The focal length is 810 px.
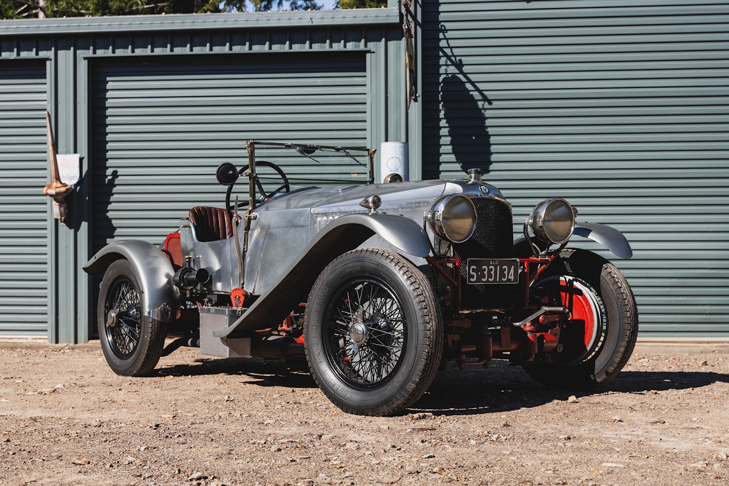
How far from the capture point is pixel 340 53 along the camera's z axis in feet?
28.0

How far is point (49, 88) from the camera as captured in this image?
8.68 metres

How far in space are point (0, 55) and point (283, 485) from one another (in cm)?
748

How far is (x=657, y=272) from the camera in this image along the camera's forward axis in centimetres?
823

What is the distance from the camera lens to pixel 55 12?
1691cm

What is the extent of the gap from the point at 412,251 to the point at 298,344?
1.39 meters

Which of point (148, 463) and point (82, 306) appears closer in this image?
point (148, 463)

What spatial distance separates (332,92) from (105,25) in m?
2.52

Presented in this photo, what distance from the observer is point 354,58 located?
8547mm

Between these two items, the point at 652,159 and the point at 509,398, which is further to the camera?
the point at 652,159

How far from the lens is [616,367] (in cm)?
499

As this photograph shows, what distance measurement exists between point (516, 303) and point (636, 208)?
3.89 metres

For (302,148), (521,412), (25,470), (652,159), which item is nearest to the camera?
(25,470)

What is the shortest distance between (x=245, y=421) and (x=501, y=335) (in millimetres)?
1523

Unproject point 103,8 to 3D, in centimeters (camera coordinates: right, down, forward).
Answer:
(-526, -471, 1625)

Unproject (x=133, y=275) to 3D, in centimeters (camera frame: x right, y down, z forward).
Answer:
(-175, 25, 614)

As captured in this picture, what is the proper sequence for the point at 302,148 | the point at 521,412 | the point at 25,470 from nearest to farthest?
the point at 25,470
the point at 521,412
the point at 302,148

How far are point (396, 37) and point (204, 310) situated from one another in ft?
13.5

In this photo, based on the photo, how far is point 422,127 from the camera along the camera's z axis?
838cm

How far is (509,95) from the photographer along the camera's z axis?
328 inches

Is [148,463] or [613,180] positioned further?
[613,180]

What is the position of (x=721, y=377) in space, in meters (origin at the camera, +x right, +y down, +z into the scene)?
(2.64, 1.00, 5.97)

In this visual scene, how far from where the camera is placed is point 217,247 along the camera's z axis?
5965mm
